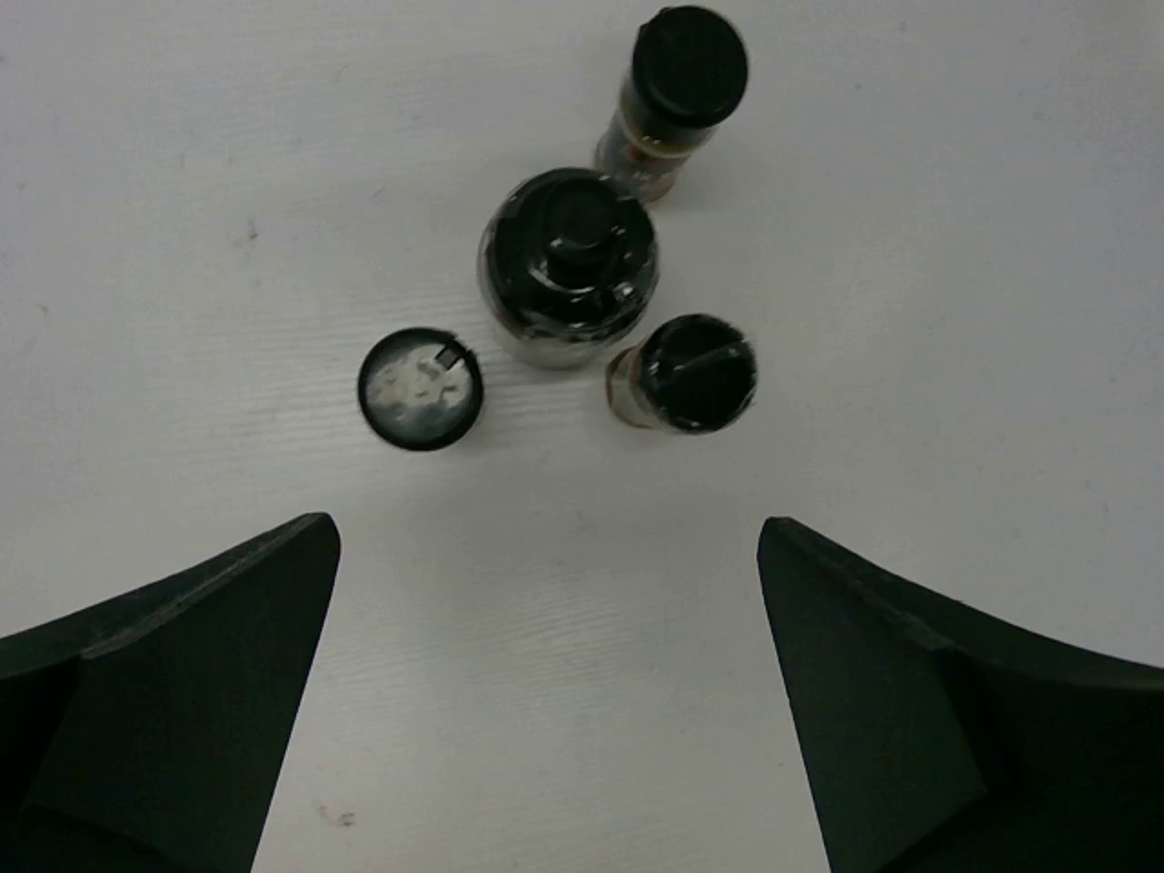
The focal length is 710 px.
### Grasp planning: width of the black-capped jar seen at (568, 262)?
5.9cm

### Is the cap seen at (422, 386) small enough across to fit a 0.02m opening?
no

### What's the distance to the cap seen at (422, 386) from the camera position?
22.9cm

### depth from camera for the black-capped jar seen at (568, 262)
21.0cm

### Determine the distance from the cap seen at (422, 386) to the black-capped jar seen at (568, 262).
6.2cm

